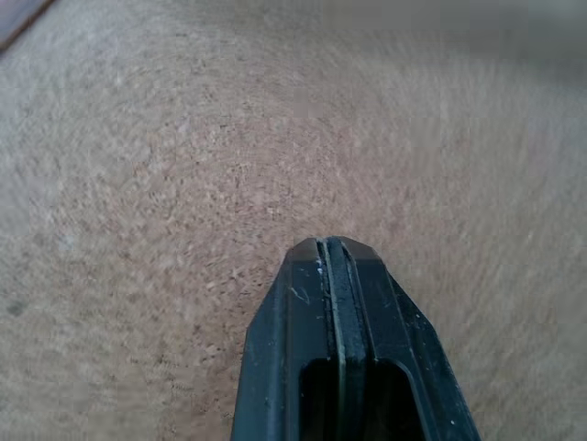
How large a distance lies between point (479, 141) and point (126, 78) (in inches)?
5.36

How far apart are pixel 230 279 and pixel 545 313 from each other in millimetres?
92

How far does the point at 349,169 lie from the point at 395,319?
0.070 metres

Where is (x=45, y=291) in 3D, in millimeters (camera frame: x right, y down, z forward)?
(-65, 18, 95)

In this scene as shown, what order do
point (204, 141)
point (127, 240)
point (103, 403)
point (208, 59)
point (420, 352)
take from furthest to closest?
point (208, 59)
point (204, 141)
point (127, 240)
point (103, 403)
point (420, 352)

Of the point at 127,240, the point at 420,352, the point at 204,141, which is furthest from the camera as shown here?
the point at 204,141

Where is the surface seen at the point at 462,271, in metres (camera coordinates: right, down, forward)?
(0.052, 0.015, 0.109)

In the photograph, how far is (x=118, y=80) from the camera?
135mm

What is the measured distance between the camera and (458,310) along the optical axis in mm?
103

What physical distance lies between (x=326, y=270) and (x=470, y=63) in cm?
13.8

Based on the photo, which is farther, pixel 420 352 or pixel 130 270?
pixel 130 270

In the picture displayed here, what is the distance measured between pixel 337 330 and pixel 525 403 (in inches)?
2.59

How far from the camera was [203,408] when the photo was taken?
0.277 feet

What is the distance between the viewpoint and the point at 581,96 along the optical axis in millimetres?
156

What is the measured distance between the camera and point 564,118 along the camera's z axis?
14.8cm

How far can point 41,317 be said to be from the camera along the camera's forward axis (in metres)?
0.091

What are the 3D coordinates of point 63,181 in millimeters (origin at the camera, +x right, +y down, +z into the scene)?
(-71, -13, 111)

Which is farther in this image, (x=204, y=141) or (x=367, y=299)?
(x=204, y=141)

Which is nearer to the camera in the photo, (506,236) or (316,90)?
(506,236)

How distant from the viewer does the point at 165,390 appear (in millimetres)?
86

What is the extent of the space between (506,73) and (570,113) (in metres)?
0.031

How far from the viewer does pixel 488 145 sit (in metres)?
0.137

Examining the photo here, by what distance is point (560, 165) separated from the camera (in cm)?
13.5
